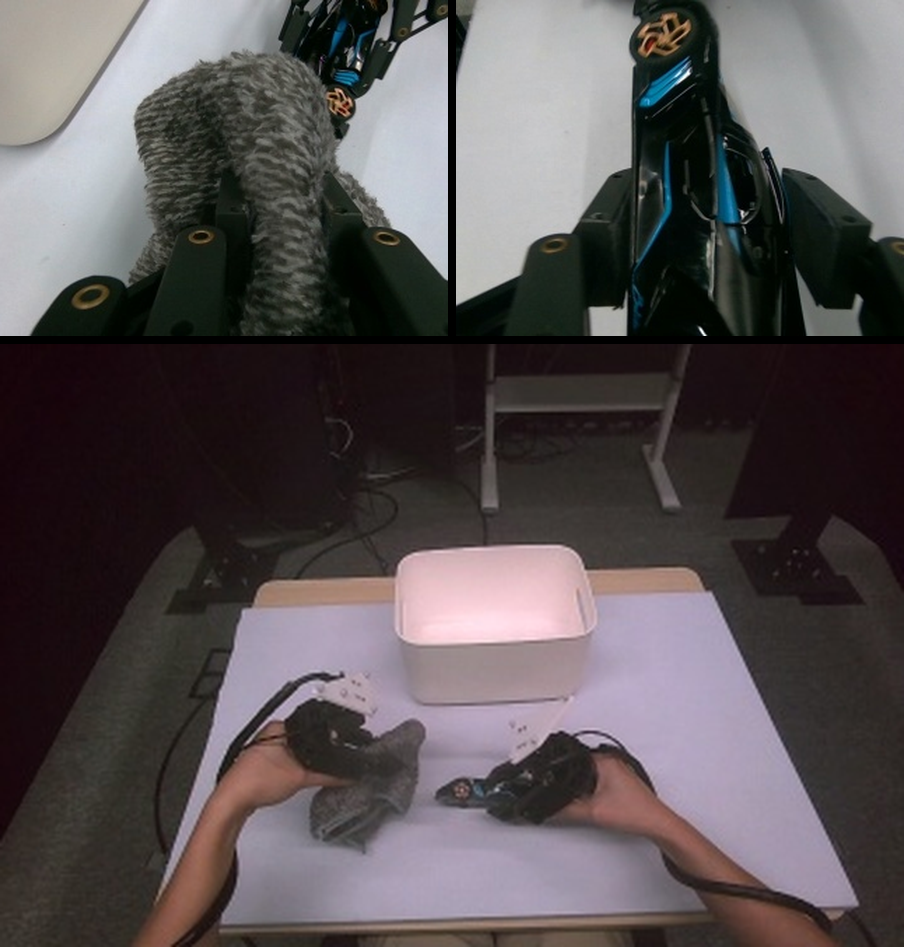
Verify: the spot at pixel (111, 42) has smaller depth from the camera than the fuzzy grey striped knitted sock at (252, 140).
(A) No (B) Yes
(A) No
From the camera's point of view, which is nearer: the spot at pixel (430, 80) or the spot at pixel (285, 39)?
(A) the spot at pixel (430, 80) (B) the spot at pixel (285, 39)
(B) the spot at pixel (285, 39)
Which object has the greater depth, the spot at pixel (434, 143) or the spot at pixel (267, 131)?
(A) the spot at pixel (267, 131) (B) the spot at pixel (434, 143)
(B) the spot at pixel (434, 143)
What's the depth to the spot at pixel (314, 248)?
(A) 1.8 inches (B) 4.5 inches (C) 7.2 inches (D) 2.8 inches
(D) 2.8 inches
